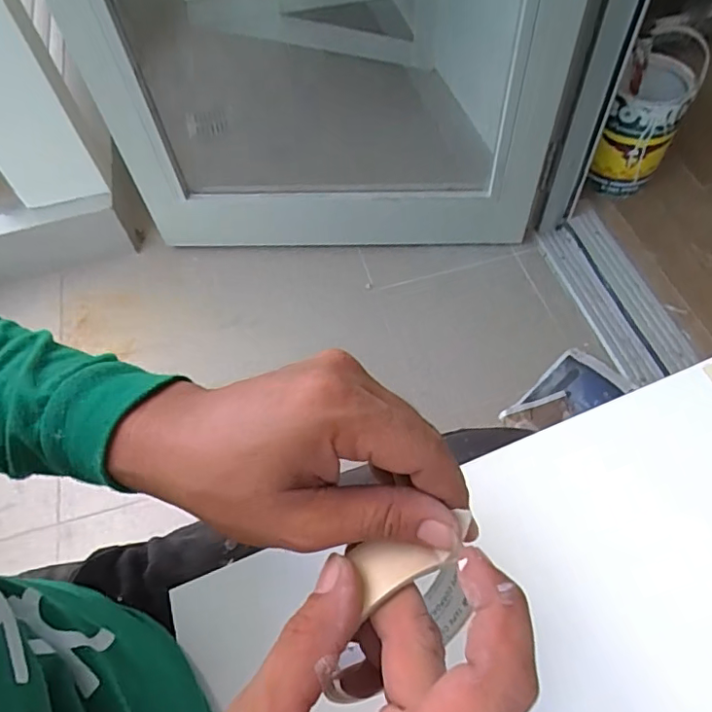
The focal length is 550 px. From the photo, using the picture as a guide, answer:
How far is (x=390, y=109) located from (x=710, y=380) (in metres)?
1.240

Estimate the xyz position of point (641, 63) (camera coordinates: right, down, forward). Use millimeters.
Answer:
(466, -476, 891)

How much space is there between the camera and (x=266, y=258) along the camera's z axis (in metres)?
1.168

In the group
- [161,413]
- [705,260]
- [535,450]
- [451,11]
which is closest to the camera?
[161,413]

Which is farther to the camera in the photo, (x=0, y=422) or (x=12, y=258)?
(x=12, y=258)

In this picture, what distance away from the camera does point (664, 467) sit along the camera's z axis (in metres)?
0.341

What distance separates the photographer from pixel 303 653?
188mm

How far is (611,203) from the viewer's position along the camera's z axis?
1087 millimetres

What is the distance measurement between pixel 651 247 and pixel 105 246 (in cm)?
109.2

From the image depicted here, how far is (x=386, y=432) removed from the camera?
0.662 feet

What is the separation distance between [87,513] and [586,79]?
1.019 metres

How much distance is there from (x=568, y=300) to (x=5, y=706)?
1030mm

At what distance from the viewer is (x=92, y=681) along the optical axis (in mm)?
256

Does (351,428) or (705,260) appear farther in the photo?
(705,260)

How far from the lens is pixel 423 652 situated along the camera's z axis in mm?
189

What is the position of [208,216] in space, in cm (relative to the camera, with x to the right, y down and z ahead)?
(-29.0, -27.4, 109.9)

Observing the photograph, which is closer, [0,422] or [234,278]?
[0,422]

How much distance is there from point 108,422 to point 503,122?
0.820 m

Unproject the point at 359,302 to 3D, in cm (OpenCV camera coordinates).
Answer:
(0.7, -10.8, 110.9)

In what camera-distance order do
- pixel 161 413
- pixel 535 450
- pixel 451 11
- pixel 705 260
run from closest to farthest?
pixel 161 413, pixel 535 450, pixel 705 260, pixel 451 11

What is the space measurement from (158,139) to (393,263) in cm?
48.7

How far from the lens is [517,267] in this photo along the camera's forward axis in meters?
1.074

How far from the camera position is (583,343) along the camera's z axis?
97.8cm
